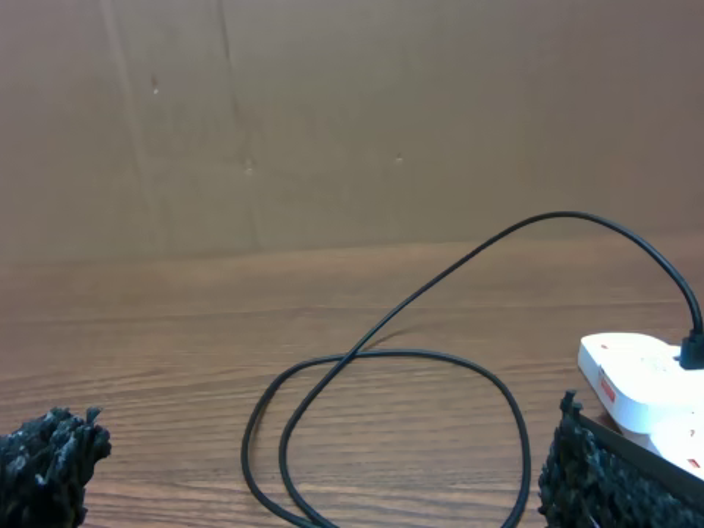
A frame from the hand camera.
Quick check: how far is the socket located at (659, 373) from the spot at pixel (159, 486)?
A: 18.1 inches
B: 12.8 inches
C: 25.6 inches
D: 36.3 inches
B

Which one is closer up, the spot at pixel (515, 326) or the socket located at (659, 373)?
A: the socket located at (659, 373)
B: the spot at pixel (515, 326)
A

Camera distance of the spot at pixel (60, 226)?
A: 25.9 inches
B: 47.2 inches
A

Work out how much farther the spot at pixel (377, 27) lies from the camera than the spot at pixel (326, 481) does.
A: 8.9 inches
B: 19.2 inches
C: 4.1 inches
A

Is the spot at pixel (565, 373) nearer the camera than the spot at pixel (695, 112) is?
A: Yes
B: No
A

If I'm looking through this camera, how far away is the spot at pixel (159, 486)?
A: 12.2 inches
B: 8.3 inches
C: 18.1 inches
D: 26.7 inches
A

